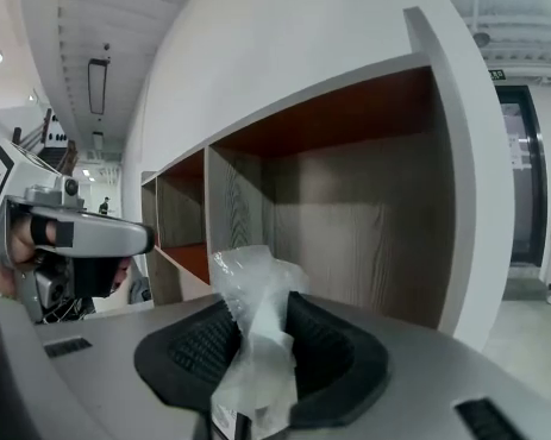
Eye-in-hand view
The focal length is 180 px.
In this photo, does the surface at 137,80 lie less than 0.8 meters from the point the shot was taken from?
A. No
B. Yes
A.
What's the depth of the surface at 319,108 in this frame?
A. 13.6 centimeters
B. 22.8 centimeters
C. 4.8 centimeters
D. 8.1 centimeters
A.
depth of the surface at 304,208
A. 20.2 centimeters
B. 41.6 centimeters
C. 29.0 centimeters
C.
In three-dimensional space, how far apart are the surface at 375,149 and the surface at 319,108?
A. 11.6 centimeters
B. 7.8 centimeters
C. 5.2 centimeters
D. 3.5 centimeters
A.
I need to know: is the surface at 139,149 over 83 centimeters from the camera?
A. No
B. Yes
B.
